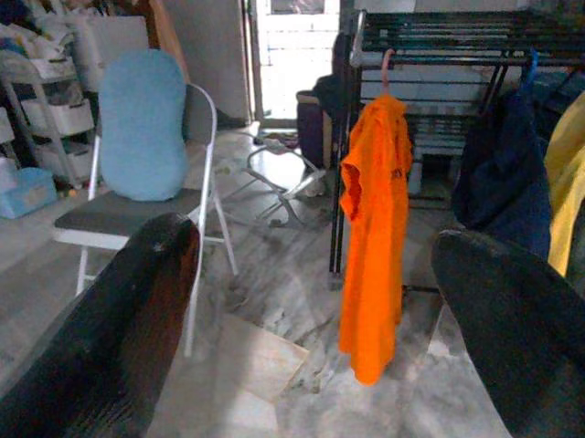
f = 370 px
How far is the point at (417, 381) from me, looking through this camera? Reply in plain English.
Answer:
The estimated depth of the point at (417, 381) from the camera is 101.0 cm.
Estimate how far the point at (555, 187) lies from the point at (509, 252) in the physical scene. Reply in plain English.
Answer:
The distance separating the point at (509, 252) and the point at (555, 187) is roughly 75.9 cm.
What's the range from the camera to the point at (555, 187)? Reply in plain English.
Answer:
Looking through the camera, the point at (555, 187) is about 69.4 cm away.
distance from camera to the point at (103, 153)? Reply in plain English.
Answer:
The z-distance from the camera to the point at (103, 153) is 109.5 cm.
